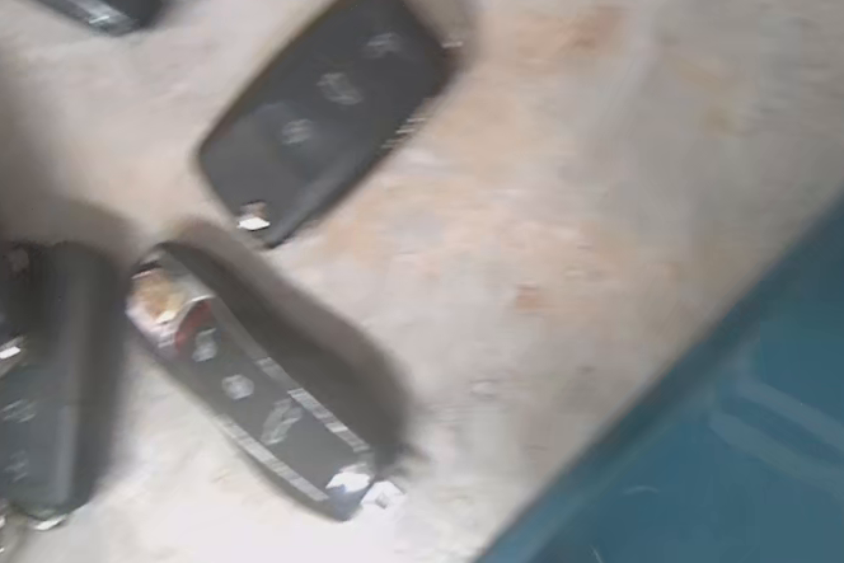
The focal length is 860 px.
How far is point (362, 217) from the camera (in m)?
0.22
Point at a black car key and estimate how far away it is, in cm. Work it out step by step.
Pixel: (351, 85)
Edges: (281, 50), (383, 157)
Size in pixels = sqrt((383 - 281)**2 + (157 - 50)**2) = 148 px
Physical size ~ 3.4 cm
Distance from the camera = focal length * physical size / size in pixels = 860 * 3.4 / 148 = 19.8 cm
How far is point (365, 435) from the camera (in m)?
0.21
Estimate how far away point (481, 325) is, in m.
0.22
